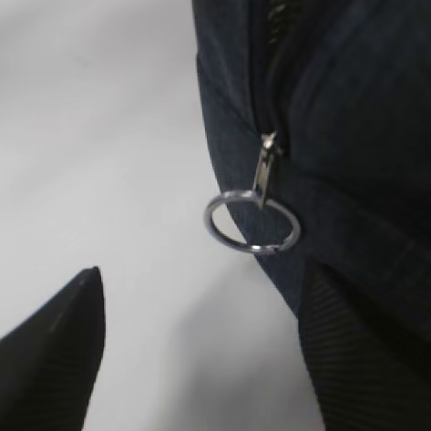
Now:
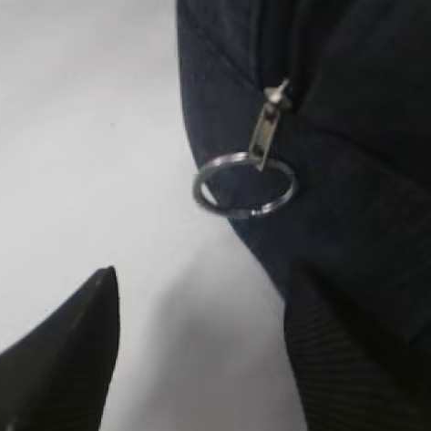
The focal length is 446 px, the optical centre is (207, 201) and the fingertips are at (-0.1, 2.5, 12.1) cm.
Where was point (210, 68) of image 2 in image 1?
[223, 118]
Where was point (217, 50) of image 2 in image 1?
[226, 104]
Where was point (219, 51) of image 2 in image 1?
[228, 105]
